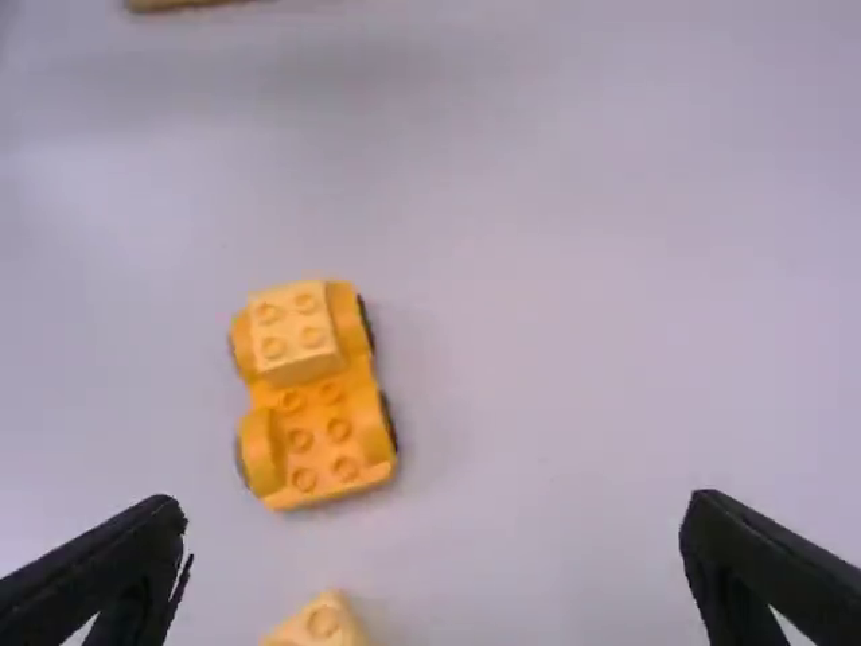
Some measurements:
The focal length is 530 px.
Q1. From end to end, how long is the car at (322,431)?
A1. 8.9 centimeters

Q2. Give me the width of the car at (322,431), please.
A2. 5.2 centimeters

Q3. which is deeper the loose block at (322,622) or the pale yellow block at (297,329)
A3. the pale yellow block

